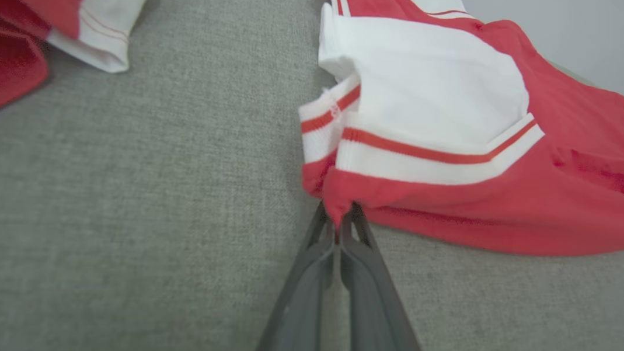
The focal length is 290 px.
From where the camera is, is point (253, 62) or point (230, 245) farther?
point (253, 62)

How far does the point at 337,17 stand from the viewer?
0.482 feet

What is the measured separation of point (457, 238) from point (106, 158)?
5.19 inches

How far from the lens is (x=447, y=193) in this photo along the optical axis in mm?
101

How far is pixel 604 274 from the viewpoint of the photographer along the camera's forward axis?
0.484 feet

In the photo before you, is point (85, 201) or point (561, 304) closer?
point (85, 201)

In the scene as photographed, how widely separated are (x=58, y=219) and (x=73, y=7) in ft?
0.215

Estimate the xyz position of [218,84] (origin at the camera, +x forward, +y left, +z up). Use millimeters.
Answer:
(117, 38, 37)

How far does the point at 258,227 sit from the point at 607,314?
190 mm

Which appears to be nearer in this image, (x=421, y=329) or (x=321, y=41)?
(x=421, y=329)

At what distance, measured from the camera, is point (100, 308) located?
74mm

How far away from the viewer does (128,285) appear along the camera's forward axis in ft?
0.254

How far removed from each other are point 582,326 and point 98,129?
0.729 feet

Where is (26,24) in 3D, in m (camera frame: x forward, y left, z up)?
(0.082, 0.082, 0.043)

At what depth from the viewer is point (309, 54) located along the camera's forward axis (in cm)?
14.6

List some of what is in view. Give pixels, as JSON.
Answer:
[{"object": "garment", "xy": [486, 207]}]

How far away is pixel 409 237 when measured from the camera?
112 millimetres

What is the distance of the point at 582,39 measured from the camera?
0.553 m
